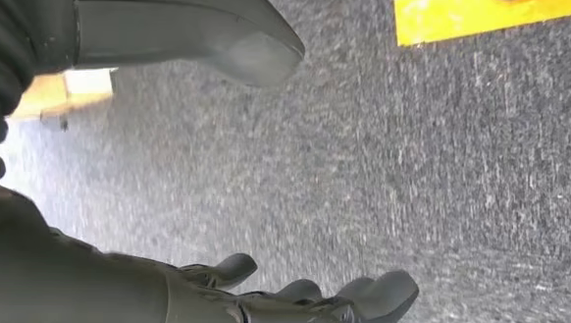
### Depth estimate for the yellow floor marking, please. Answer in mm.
684 millimetres

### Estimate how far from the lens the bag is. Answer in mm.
I can't spot any bag.

